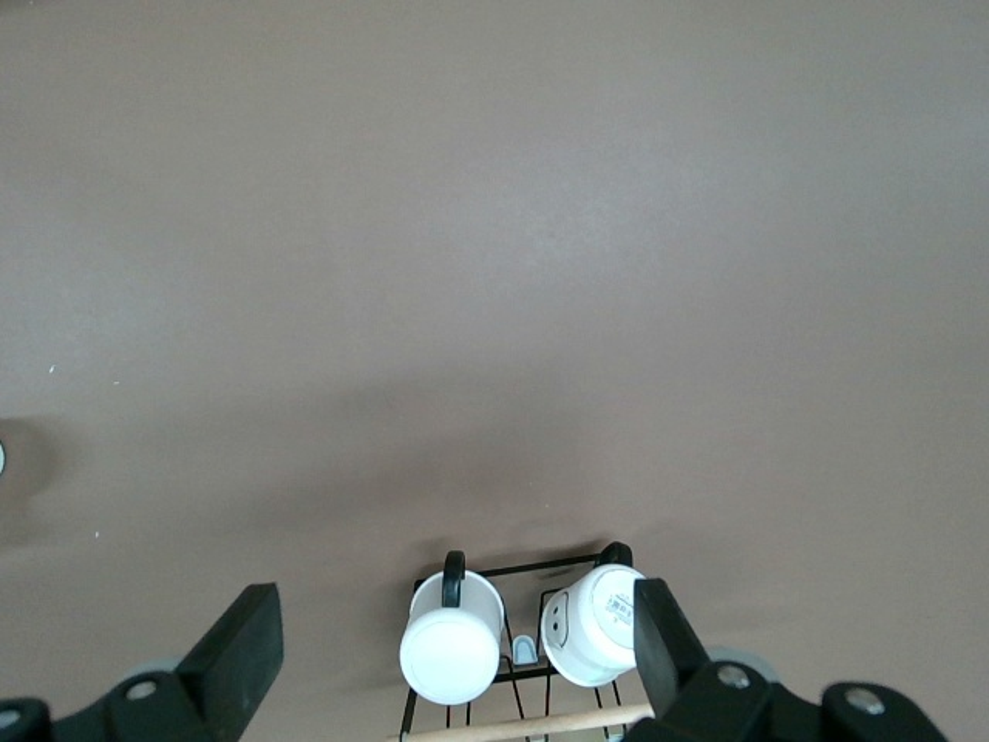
(1) how big is the cup @ (452, 640) lengthwise
A rough figure will do.
Solution: About 115 millimetres
(2) How broad is the cup @ (452, 640)? A rough figure will do.
Solution: About 80 millimetres
(3) Looking at this photo, what's the depth of the cup @ (452, 640)? A rough figure will do.
Solution: About 507 millimetres
